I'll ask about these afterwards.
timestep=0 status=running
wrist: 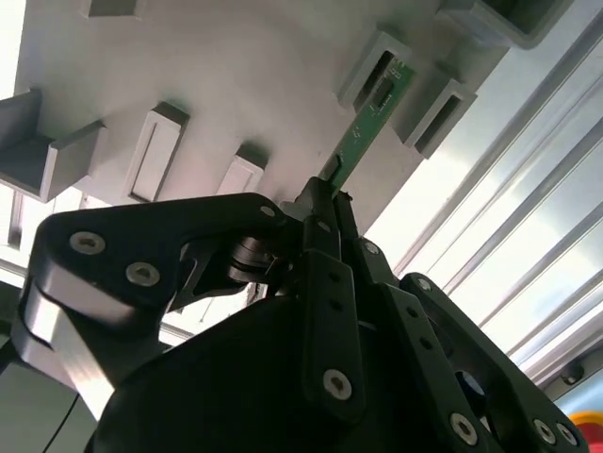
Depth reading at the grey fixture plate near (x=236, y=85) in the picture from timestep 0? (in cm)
~18.6 cm

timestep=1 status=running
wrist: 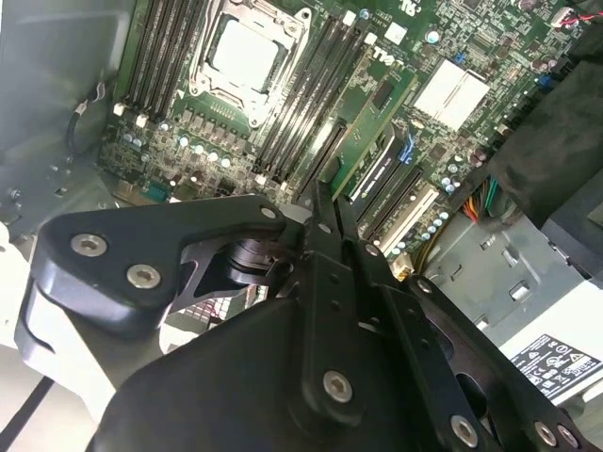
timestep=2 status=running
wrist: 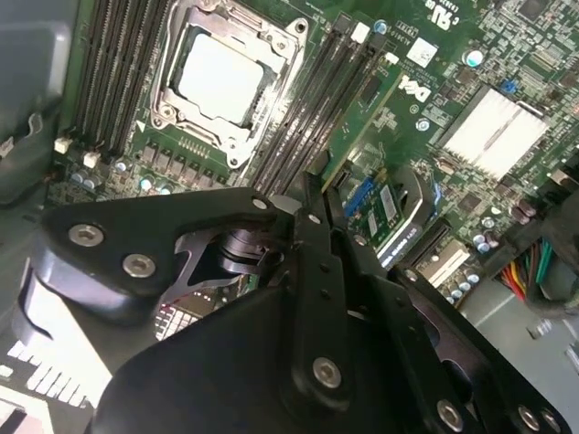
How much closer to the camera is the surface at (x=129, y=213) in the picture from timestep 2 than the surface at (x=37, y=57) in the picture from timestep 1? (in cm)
12.5 cm

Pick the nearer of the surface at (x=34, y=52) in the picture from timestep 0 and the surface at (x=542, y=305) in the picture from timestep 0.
the surface at (x=34, y=52) in the picture from timestep 0

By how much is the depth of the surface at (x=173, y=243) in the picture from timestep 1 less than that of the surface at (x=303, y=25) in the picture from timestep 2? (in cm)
11.3 cm

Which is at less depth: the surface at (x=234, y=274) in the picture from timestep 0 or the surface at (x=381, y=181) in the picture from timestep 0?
the surface at (x=234, y=274) in the picture from timestep 0

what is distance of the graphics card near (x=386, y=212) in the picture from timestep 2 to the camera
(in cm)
~19.8 cm

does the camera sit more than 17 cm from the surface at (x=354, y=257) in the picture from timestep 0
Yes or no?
no

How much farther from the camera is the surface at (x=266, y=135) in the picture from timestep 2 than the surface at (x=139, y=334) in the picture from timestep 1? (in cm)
16.1 cm

